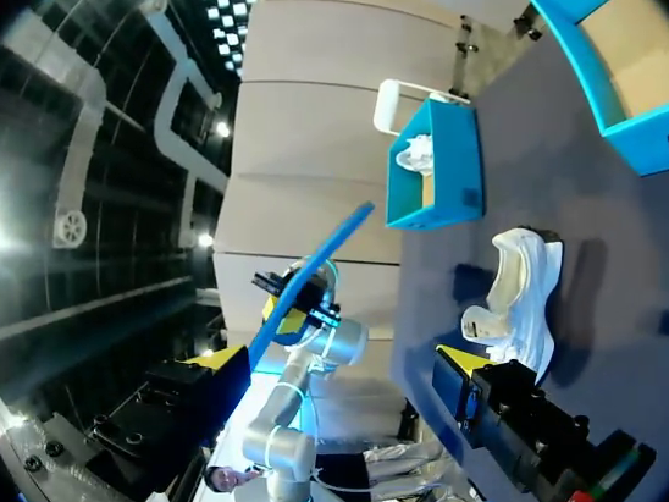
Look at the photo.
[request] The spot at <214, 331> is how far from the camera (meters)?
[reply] Depth: 6.239 meters.
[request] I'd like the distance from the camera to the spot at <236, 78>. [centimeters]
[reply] Maybe 426.8 centimeters.
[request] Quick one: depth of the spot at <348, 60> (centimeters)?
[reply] 166.3 centimeters from the camera.
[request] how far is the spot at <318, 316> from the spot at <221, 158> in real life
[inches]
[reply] I'd say 236.4 inches.
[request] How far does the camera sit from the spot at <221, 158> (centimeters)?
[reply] Depth: 527.3 centimeters.
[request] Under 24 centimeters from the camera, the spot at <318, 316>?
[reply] no
